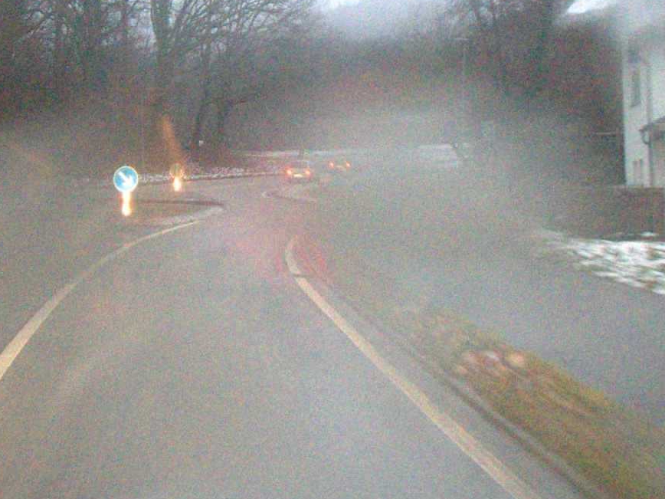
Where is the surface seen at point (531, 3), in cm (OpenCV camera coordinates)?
(921, -1094, 5846)

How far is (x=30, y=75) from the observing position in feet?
220

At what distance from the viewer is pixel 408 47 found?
2908 inches

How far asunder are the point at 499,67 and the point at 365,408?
2123 inches

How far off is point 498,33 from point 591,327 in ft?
162

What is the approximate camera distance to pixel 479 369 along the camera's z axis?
906 centimetres

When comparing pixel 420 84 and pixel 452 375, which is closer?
pixel 452 375

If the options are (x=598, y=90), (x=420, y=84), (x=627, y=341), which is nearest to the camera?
(x=627, y=341)

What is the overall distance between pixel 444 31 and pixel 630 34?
118ft

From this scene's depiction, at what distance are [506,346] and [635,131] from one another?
3282 centimetres

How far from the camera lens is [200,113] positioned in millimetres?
29890

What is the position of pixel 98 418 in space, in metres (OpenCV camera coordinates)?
(-1.42, 0.98, 7.49)

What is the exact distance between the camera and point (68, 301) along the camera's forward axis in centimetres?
1348

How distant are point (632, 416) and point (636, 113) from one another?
3515 cm

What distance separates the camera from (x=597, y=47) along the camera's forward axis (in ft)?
200

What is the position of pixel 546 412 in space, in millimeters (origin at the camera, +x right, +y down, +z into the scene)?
(1214, 887, 7382)

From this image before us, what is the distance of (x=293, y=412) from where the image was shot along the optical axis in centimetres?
788

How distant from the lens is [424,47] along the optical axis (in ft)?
241

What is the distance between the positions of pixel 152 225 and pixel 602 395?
22.9m

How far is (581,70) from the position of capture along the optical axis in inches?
2437

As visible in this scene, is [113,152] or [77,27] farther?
[77,27]

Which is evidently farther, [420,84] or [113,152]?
[420,84]

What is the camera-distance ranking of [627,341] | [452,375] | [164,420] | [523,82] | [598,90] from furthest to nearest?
1. [598,90]
2. [523,82]
3. [627,341]
4. [452,375]
5. [164,420]
